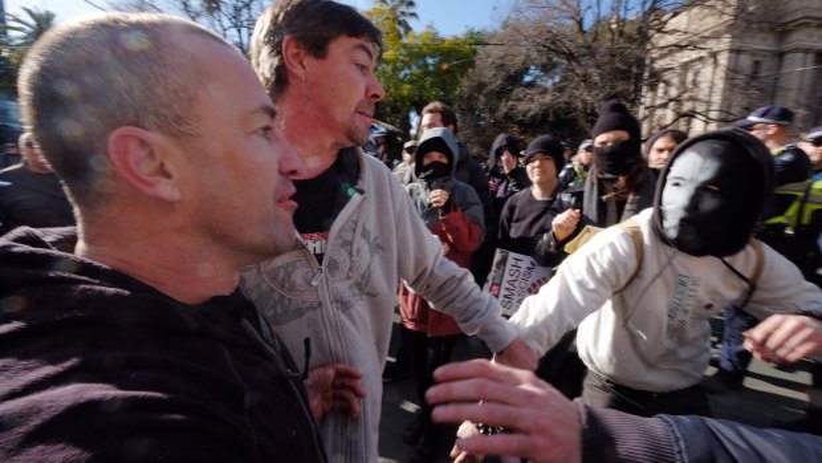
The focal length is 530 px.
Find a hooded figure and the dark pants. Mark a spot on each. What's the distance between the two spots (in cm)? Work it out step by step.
Hooded figure: at (668, 280), depth ≈ 134.1 cm
Dark pants: at (643, 399), depth ≈ 145.0 cm
Difference in the image plane ≈ 33.8 cm
Depth difference = 145.0 − 134.1 = 10.9 cm
Distance = √(difference in the image plane² + depth difference²) = √(33.8² + 10.9²) = 35.5 cm
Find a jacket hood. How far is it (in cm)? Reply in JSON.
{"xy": [741, 208], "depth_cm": 124.6}
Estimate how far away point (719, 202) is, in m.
1.242
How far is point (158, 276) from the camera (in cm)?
83.7
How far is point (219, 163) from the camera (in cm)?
84.8
